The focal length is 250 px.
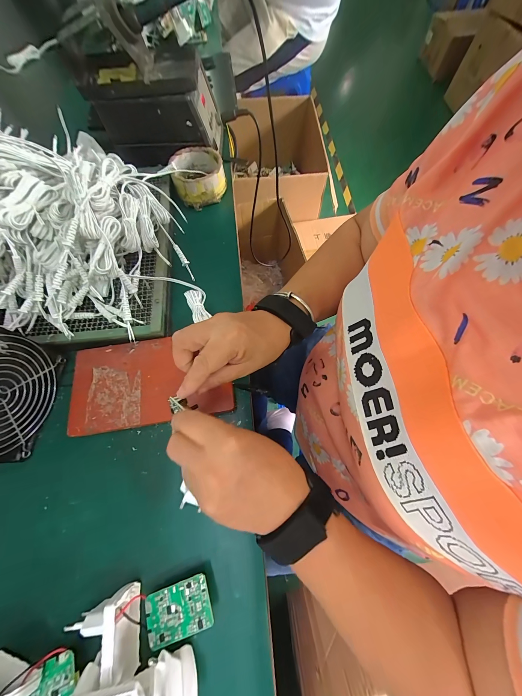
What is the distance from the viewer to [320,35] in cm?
111.8

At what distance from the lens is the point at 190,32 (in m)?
0.658

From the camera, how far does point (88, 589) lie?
0.743 ft

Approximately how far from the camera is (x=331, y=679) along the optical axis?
456 millimetres

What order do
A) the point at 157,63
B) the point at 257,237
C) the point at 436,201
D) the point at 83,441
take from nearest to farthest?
the point at 436,201
the point at 83,441
the point at 157,63
the point at 257,237

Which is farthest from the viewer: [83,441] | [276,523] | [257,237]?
[257,237]

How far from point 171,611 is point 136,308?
11.76 inches

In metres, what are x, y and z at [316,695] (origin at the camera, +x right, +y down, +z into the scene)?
(0.097, 0.610, 0.440)

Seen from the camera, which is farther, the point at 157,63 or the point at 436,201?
the point at 157,63

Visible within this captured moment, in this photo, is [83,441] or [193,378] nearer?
[193,378]

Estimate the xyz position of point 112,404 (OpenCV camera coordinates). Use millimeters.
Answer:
(-164, 62, 276)

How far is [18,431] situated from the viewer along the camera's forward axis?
25.1cm

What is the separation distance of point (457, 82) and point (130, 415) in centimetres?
291.7

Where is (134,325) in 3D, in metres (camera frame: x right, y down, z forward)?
(-0.152, -0.027, 0.301)

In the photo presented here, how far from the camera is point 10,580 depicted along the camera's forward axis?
22.5 centimetres

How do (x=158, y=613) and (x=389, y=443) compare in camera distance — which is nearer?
(x=389, y=443)

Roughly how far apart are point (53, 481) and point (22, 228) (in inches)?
10.56

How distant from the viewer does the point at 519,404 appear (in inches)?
5.02

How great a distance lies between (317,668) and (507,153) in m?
0.782

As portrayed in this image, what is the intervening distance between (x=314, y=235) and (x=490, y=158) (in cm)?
97.1

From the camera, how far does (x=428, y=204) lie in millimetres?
196

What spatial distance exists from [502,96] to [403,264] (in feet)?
0.349

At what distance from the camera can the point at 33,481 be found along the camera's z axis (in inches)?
10.29
